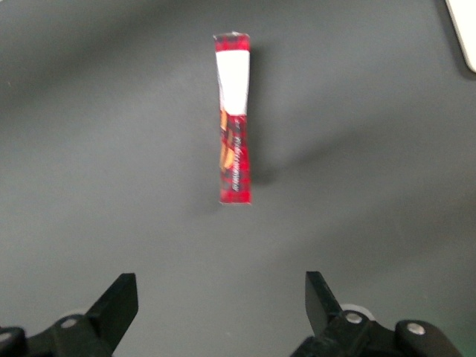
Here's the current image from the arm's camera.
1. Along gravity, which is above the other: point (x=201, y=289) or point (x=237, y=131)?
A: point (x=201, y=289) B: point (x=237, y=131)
B
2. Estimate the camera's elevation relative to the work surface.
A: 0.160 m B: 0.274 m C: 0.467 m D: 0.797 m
C
